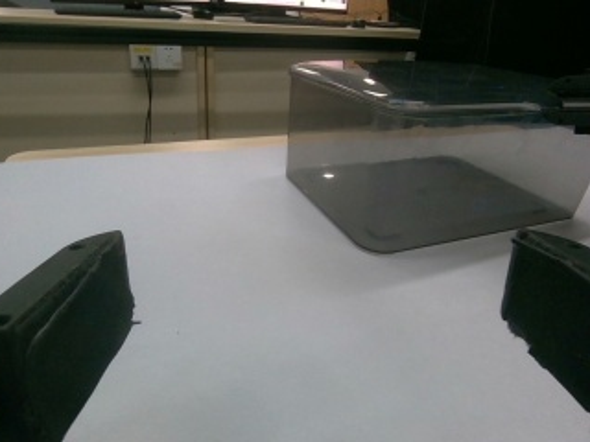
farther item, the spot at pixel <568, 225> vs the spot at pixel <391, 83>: the spot at pixel <568, 225>
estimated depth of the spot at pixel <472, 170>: 27.8 cm
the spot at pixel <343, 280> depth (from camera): 25.8 cm
